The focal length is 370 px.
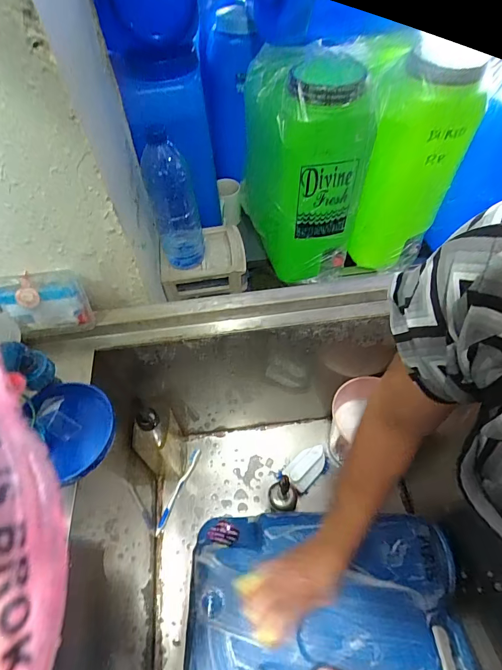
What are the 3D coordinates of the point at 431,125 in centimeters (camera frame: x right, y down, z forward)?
(30.9, -35.7, 62.4)

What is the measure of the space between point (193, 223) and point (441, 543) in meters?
0.676

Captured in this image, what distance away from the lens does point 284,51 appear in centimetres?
65.8

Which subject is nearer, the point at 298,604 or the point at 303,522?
the point at 298,604

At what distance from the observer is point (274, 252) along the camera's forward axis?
790 mm

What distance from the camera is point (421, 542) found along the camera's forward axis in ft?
1.861

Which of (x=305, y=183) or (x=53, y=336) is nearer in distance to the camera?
(x=53, y=336)

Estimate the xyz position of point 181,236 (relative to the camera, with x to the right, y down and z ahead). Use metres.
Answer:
(-0.129, -0.184, 0.681)

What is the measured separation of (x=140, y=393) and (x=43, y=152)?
388 mm

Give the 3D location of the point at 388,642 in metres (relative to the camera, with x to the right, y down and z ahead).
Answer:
(0.185, 0.414, 0.492)

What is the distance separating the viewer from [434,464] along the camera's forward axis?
78.3 centimetres

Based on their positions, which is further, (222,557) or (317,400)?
(317,400)

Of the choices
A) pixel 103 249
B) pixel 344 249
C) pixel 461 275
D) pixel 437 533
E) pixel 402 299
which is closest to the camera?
pixel 461 275

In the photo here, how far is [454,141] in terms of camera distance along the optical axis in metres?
0.660

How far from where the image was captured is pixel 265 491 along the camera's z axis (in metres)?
0.783

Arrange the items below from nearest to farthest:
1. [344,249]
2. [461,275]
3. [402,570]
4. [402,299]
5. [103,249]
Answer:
[461,275] < [402,299] < [103,249] < [402,570] < [344,249]

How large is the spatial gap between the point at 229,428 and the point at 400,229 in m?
0.594

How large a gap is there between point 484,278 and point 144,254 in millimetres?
532

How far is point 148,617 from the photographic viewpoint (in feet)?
2.171

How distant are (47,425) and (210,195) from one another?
0.910 m

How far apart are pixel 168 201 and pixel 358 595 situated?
0.661 metres

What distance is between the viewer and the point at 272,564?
20.29 inches

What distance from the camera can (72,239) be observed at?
0.449 m
